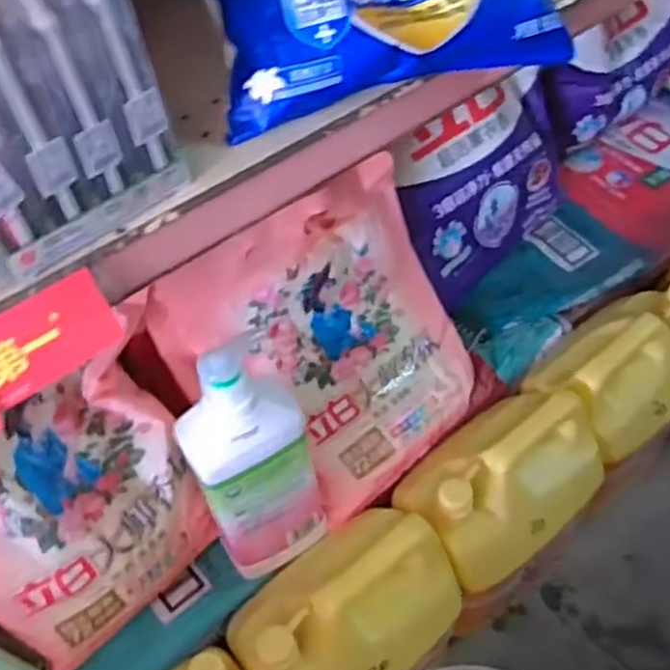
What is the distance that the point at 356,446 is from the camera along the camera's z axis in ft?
2.406

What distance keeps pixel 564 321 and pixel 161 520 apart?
49.5 cm

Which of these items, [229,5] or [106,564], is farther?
[106,564]

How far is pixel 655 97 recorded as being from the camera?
1051 millimetres

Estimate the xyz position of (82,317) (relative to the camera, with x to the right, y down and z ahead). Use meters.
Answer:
(-0.140, -0.010, 0.413)

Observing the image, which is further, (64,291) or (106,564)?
(106,564)

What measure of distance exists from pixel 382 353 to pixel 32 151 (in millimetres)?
450

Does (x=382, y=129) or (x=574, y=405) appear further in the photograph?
(x=574, y=405)

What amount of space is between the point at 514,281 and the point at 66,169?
0.611 m

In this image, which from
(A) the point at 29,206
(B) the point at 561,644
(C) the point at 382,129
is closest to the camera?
(A) the point at 29,206

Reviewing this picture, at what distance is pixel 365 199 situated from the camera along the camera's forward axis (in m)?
0.719

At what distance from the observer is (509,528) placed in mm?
671

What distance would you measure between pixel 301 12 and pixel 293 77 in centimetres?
3.9

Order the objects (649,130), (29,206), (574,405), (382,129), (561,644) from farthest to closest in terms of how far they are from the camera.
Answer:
1. (649,130)
2. (561,644)
3. (574,405)
4. (382,129)
5. (29,206)

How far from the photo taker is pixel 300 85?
0.459m

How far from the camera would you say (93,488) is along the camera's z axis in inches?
24.17

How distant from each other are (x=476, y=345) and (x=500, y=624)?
0.312 metres

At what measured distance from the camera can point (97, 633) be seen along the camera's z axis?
62.3 centimetres

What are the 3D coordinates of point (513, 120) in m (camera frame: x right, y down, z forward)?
(0.200, -0.242, 0.849)

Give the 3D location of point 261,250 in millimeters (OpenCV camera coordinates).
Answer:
(-66, -75, 667)

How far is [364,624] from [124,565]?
20.3 cm

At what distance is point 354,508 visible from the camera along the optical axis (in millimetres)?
715

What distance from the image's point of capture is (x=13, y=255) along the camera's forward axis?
1.275 feet
